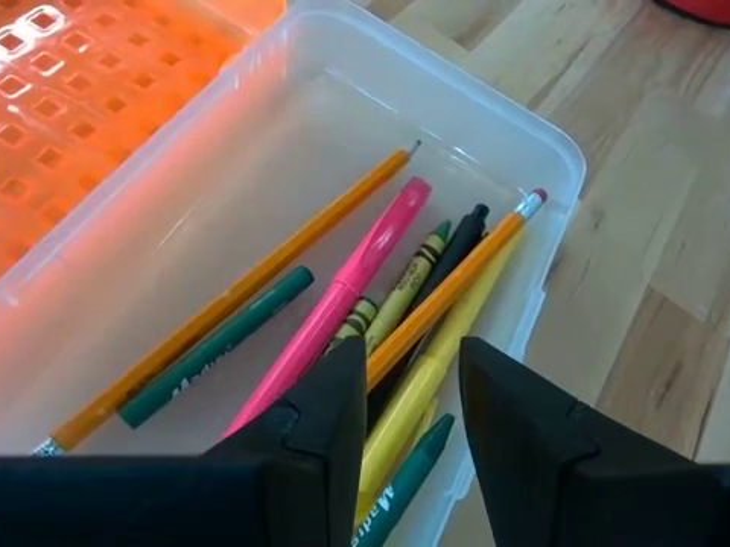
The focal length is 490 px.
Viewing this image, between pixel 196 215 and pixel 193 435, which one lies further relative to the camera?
pixel 196 215

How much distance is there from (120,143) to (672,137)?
0.915 feet

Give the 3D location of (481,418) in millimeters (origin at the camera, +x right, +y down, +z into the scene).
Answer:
(21, 26, 88)

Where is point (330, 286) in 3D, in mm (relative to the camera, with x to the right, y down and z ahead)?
(-12, 5, 177)

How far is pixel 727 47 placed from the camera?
0.32 m

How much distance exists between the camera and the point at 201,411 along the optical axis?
15.7cm

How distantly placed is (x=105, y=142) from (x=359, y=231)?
107mm

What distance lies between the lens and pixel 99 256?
16.3cm

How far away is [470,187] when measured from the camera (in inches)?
8.68

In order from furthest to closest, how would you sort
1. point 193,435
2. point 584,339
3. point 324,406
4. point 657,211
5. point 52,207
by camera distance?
point 657,211, point 584,339, point 52,207, point 193,435, point 324,406

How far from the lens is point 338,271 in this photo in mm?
190

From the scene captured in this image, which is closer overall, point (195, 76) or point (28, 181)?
point (28, 181)

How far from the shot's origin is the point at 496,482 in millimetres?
82

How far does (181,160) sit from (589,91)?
22.1 cm

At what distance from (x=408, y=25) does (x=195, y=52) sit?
0.11 metres

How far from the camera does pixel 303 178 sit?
205 mm

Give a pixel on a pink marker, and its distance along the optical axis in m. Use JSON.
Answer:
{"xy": [339, 304], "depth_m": 0.173}

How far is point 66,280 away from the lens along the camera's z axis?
15.3 cm
